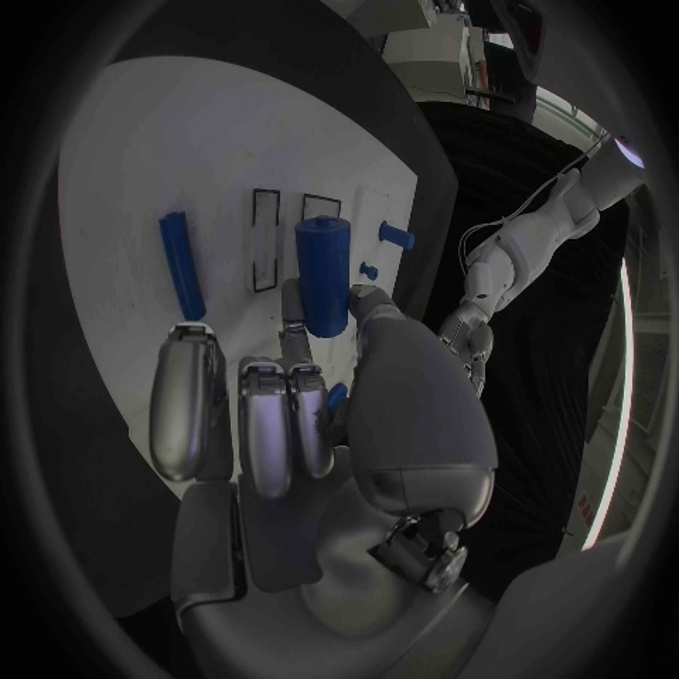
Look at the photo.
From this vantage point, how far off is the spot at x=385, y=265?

Approximately 0.279 m.

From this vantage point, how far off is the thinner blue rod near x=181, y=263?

Approximately 0.081 m.

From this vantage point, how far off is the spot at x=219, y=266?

Approximately 0.111 m.

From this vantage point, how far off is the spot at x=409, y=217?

Approximately 0.289 m.

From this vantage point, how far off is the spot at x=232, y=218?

Approximately 0.105 m.

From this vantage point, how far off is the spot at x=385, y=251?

Approximately 0.262 m.

